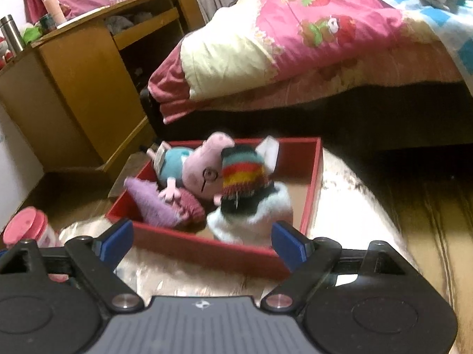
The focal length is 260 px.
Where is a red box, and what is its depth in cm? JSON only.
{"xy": [300, 159], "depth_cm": 36.7}
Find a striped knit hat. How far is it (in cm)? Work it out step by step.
Position in the image: (247, 183)
Edges: (247, 145), (247, 213)
Size in the image = 213 - 145 = 68 px
Physical size ≈ 7.9 cm
Distance from the camera = focal length × physical size / size in the image = 260 × 7.9 / 68 = 30.2 cm
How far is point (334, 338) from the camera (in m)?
0.040
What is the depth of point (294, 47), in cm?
39.8
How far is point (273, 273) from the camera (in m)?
0.265
